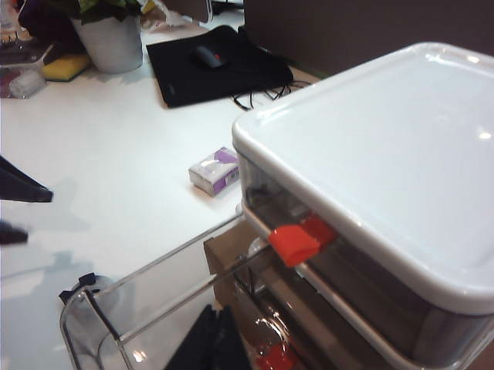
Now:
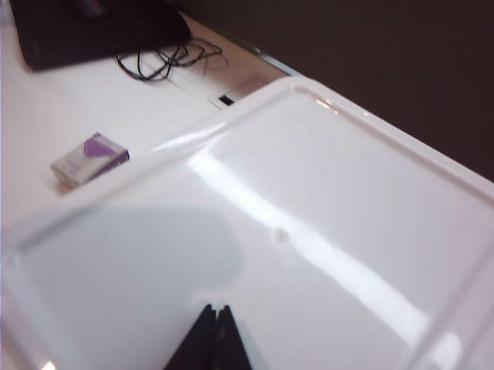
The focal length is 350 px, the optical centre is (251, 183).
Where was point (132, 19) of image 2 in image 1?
[245, 68]
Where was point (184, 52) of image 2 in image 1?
[288, 91]
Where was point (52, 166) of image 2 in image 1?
[190, 169]
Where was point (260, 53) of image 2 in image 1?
hidden
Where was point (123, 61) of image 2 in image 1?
[239, 99]
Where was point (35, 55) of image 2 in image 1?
[172, 95]
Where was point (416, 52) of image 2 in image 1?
out of view
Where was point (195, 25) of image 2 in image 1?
[297, 71]
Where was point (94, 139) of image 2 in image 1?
[222, 151]
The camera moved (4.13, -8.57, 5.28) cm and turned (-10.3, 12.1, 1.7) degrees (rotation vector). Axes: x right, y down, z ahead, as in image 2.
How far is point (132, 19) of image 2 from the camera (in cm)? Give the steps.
Same point in image 1: (245, 68)
Lens distortion: small
With the camera's turn undone = (245, 68) rotated by (10.3, -12.1, -1.7) degrees = (161, -10)
Shift in x = 161 - 132 = 29 px
Pixels from centre = 161 - 251 = -90 px
Depth = (focal length * move right - pixels from centre * move ahead) / shift = (350 * 4.13 - (-90) * 5.28) / 29 = (1445.5 - (-475.2)) / 29 = 1920.7 / 29 = 66.2 cm
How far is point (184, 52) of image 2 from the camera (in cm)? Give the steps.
Same point in image 1: (288, 91)
Lens distortion: small
With the camera's turn undone = (288, 91) rotated by (10.3, -12.1, -1.7) degrees = (210, 19)
Shift in y = 19 - 52 = -33 px
Pixels from centre = 19 - 183 = -164 px
Depth = (focal length * move down - pixels from centre * move ahead) / shift = (350 * (-8.57) - (-164) * 5.28) / (-33) = (-2999.5 - (-865.92)) / (-33) = -2133.58 / (-33) = 64.7 cm
